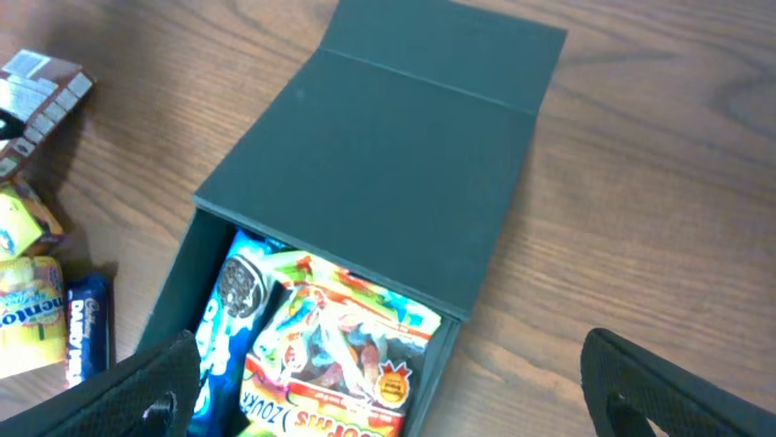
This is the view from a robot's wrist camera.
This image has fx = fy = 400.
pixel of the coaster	Can't see any coaster
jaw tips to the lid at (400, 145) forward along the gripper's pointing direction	9 inches
